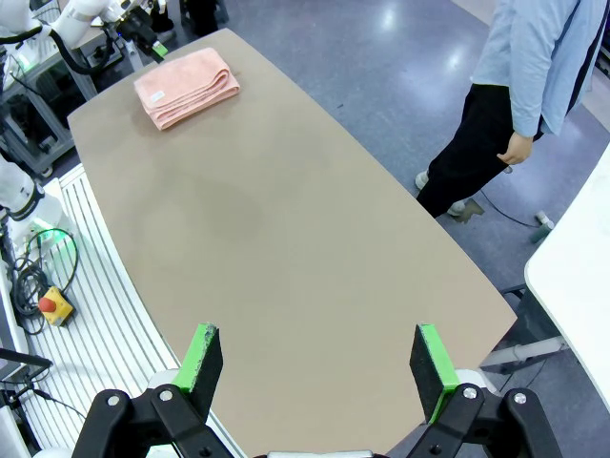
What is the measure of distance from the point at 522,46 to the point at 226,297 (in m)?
0.892

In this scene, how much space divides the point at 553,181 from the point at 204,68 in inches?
81.70

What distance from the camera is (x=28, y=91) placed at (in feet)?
4.381

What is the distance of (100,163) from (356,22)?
7.862 ft

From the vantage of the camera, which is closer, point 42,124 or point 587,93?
point 42,124

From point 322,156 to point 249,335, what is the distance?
42.6 centimetres

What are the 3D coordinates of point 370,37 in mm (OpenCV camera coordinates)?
(478, -1503, 2289)

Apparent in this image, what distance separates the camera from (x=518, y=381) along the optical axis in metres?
1.331

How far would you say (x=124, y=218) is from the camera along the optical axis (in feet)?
2.322

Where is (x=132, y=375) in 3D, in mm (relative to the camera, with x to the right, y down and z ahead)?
(-419, 333, 704)

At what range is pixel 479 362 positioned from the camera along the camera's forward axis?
59.9 cm

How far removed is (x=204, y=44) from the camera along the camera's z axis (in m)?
0.953

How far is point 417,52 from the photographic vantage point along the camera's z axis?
2232 mm

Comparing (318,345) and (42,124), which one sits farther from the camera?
(42,124)

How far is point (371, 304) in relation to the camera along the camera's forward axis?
25.37 inches

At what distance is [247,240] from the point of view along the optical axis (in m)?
0.692

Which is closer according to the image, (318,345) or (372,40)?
(318,345)

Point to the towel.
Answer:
(187, 87)
